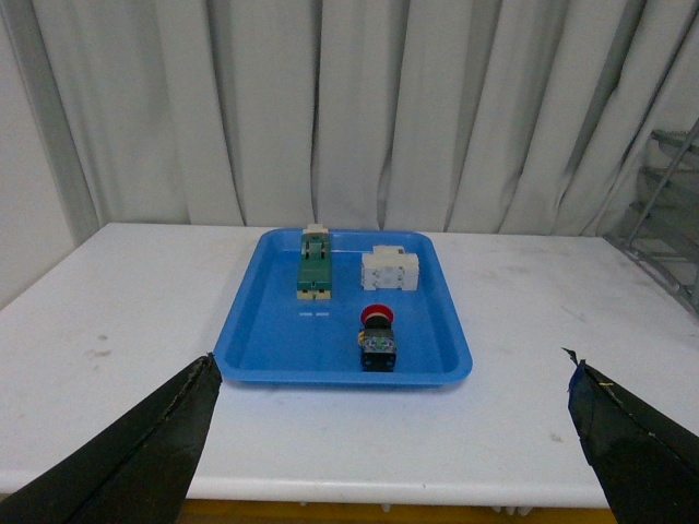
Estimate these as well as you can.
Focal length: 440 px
What's the depth of pixel 178,493 in this frame in cm? Round it. Tell me briefly. Answer: Somewhere near 8 centimeters.
I want to know how far pixel 294,255 is from pixel 368,151. Report lengths in cm. Round it. Answer in a sentence. Answer: I'd say 20 centimeters.
Depth estimate for pixel 410,297, please. Report lengths in cm. Round it. Tell me briefly. Answer: Close to 58 centimeters.
Let me know the depth of pixel 294,255. Report lengths in cm. Round it. Answer in a sentence. Answer: Pixel 294,255 sits about 67 centimeters away.
Let me know the depth of pixel 92,48. Report lengths in cm. Round it. Tell me briefly. Answer: Looks like 59 centimeters.
Pixel 86,259 is how far from the camera in cm? Round it. Answer in a sentence. Answer: Its depth is about 66 centimeters.
How far away from the viewer does pixel 368,151 sit in cm? Round it. Tell me briefly. Answer: Maybe 67 centimeters.
Where along the depth axis is pixel 464,190, counting from the camera in cm? Round it. Answer in a sentence. Answer: The depth is 71 centimeters.
